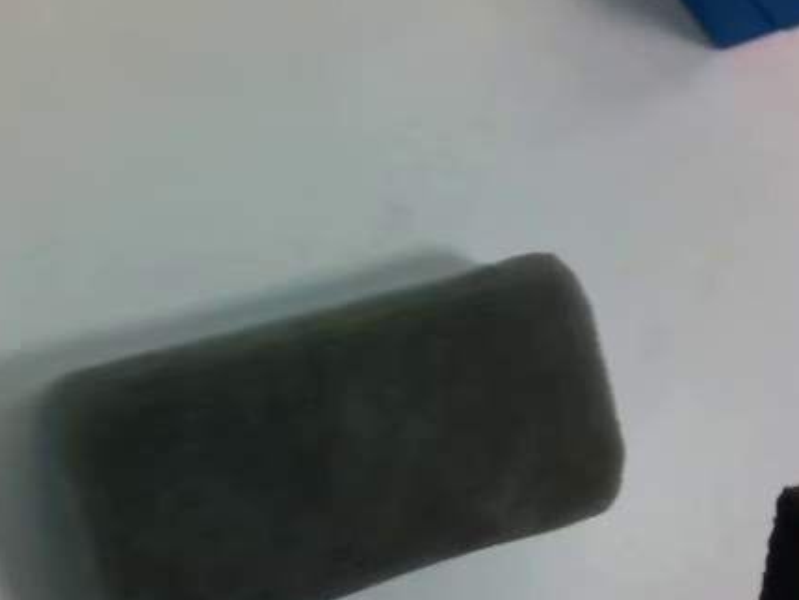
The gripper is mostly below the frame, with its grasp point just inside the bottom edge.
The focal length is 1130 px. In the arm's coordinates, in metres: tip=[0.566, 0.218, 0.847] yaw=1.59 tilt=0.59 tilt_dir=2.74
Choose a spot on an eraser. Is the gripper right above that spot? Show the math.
Eraser: at (333, 450)
Spot straight below the gripper: (162, 537)
Error right in the image ~ 0.032 m
Error up in the image ~ 0.013 m
Image right, in the arm's axes = (cos(yaw), sin(yaw)) = (cos(1.59), sin(1.59)) = (-0.019, 1.000)
Image up, in the arm's axes = (-sin(yaw), cos(yaw)) = (-1.000, -0.019)
Move = error right * image right + error up * image up = 0.032 * (-0.019, 1.000) + 0.013 * (-1.000, -0.019) = (-0.014, 0.032) m
New position = tip + move = (0.566, 0.218) + (-0.014, 0.032) = (0.552, 0.250) m
Distance to move = sqrt((-0.014)**2 + 0.032**2) = 0.035 m
Lined up (within 0.02 m)? 0.035 >= 0.02, so no
